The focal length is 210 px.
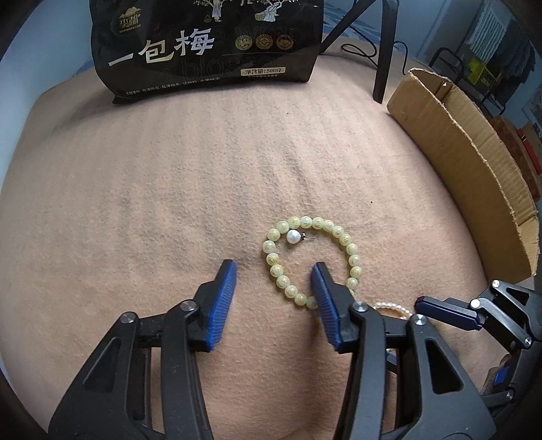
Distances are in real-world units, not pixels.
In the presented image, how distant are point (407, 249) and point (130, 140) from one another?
247 mm

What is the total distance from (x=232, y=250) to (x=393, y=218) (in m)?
0.119

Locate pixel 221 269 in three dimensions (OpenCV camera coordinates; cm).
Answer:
(-2.7, 3.0, 10.7)

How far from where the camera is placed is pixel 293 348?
101mm

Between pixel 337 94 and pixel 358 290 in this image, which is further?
pixel 337 94

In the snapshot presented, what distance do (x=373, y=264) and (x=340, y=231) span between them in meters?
0.033

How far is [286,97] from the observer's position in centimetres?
18.5

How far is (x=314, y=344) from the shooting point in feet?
0.339

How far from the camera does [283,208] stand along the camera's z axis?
0.136 m

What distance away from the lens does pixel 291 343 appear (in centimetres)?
10.3

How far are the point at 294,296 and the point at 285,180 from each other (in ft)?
0.253

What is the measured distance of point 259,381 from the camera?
9.1cm

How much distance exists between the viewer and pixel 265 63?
0.561ft

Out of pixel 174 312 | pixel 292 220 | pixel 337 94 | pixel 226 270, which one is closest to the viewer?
pixel 174 312

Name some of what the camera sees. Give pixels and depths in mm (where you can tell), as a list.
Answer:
- tripod [382, 50]: 172 mm
- pearl stud earring [294, 237]: 126 mm
- black snack bag [210, 44]: 145 mm
- pale green bead bracelet [351, 249]

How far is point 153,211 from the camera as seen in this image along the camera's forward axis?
125 millimetres

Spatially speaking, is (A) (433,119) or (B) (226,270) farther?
(A) (433,119)

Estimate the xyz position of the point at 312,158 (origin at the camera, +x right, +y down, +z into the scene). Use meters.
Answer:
(0.031, -0.043, 0.155)
